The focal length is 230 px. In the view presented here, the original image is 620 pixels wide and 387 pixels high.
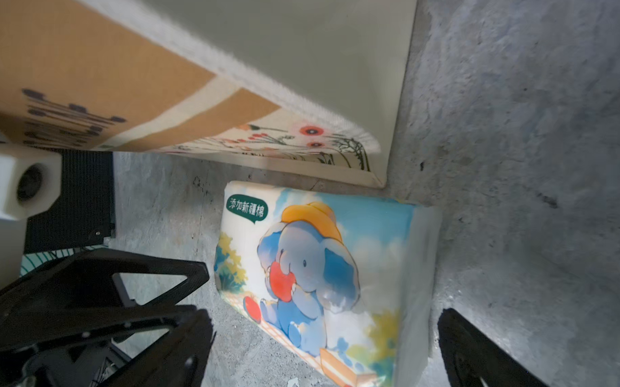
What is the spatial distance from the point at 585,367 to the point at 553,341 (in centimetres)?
1.3

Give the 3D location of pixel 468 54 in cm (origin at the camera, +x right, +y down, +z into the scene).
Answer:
(9.1, -7.4, 12.6)

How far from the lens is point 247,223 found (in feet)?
0.512

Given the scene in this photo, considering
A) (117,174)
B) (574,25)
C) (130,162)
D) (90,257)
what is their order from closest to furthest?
1. (574,25)
2. (90,257)
3. (130,162)
4. (117,174)

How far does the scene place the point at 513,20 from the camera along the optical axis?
0.375ft

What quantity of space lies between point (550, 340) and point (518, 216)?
5.7 cm

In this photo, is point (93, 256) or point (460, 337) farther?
point (93, 256)

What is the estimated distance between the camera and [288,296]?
0.427 feet

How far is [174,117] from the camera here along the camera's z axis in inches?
4.14

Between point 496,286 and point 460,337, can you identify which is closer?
point 460,337

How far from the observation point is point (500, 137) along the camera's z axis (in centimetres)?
11.8

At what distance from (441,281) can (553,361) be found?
0.055 m

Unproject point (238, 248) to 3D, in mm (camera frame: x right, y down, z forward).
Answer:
(-48, 35, 159)

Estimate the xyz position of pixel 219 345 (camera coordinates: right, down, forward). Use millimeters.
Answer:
(-108, 169, 278)

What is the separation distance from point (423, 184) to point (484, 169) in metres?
0.032

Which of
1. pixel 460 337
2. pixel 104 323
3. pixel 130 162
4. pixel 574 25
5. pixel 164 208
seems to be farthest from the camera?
pixel 130 162

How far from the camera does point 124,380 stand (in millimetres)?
64

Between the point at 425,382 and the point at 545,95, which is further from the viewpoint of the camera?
the point at 425,382

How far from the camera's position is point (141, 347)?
1.410ft

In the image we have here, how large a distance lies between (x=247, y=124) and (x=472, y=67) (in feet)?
0.421

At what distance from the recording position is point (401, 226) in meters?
0.097

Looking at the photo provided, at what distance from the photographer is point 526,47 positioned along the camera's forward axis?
111mm

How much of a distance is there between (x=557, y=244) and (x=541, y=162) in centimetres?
3.8
